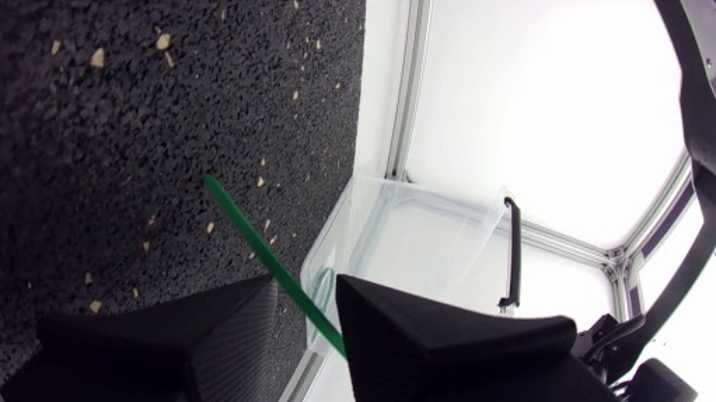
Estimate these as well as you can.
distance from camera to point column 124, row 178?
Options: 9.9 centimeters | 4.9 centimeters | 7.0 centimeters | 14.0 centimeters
7.0 centimeters

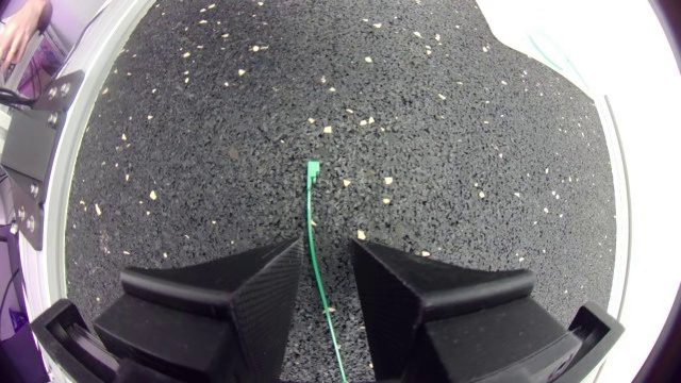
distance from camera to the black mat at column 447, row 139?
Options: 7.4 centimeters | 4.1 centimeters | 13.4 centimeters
13.4 centimeters

